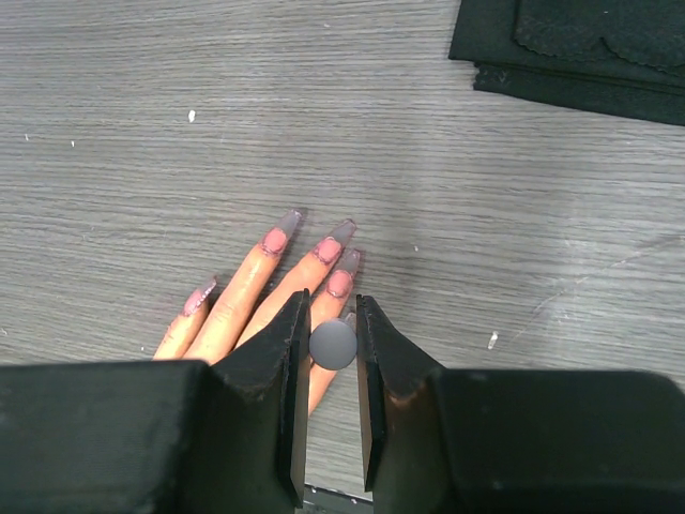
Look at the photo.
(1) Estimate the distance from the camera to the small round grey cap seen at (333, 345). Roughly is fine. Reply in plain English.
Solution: The small round grey cap seen at (333, 345) sits about 12 cm away.
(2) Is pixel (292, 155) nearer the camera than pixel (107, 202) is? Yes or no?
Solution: yes
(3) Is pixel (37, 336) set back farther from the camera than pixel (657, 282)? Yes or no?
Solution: yes
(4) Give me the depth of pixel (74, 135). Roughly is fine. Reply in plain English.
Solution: Close to 24 cm.
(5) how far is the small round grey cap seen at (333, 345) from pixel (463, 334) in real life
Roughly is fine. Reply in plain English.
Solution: Roughly 9 cm in a straight line.
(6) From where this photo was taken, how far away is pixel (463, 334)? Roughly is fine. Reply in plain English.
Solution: I'd say 19 cm.
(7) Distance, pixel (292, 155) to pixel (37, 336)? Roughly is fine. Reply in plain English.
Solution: It's about 21 cm.
